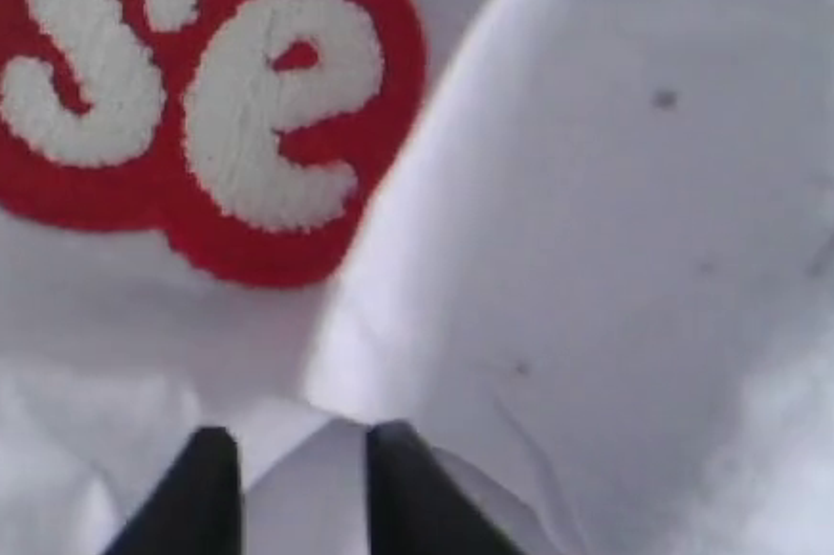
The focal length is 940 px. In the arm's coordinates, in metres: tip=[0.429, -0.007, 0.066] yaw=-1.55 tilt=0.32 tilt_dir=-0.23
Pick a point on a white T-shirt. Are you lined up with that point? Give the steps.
White T-shirt: at (62, 92)
Spot straight below the gripper: (272, 385)
Gap right in the picture: about -0.040 m
Gap up in the picture: about 0.055 m
Picture right, in the arm's axes = (cos(yaw), sin(yaw)) = (cos(-1.55), sin(-1.55)) = (0.021, -1.000)
Picture up, in the arm's axes = (-sin(yaw), cos(yaw)) = (1.000, 0.021)
Move = gap right * picture right + gap up * picture up = -0.040 * (0.021, -1.000) + 0.055 * (1.000, 0.021) = (0.054, 0.041) m
New position = tip + move = (0.429, -0.007) + (0.054, 0.041) = (0.483, 0.034) m
Distance to move = sqrt(0.054^2 + 0.041^2) = 0.068 m
Lined up (within 0.02 m)? 0.068 >= 0.02, so no
